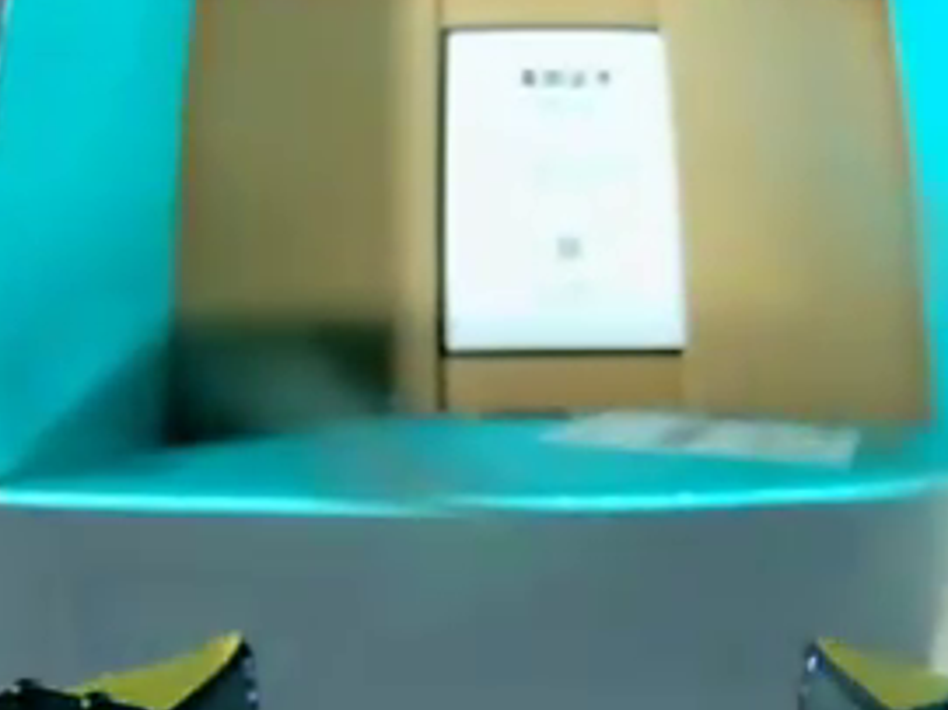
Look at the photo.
Operator: How wide is the white paper sheet, so I know how far to open the claw?
Robot: The physical width of the white paper sheet comes out to 11.5 centimetres.
Operator: Work out whether the white paper sheet or the teal shoebox is the more distant one.
Robot: Of the white paper sheet and the teal shoebox, the one farther from the camera is the white paper sheet.
